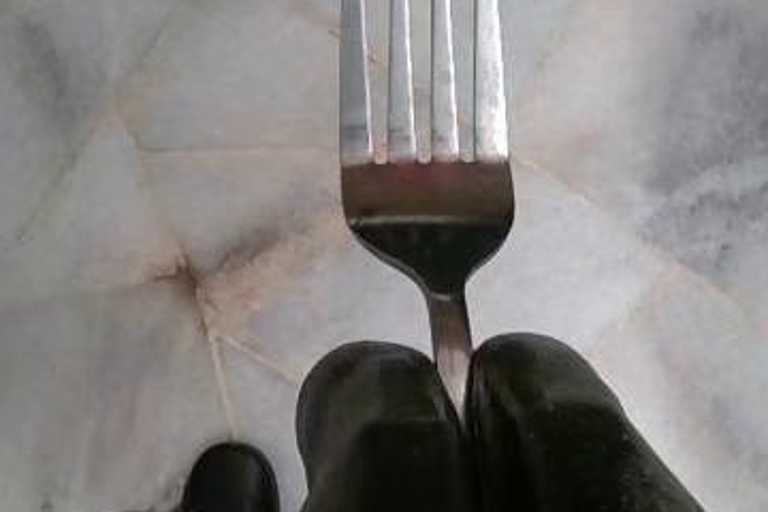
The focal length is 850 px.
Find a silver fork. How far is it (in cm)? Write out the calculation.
Location: (436, 214)
Edges: (342, 163), (506, 154)
Size in the image = sqrt((506 - 342)^2 + (163 - 154)^2) = 164 px
Real size ≈ 2.3 cm
Depth = focal length * real size / size in the image = 850 * 2.3 / 164 = 11.9 cm
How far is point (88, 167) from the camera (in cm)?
64.8
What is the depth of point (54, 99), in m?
0.649
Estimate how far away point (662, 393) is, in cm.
64.3
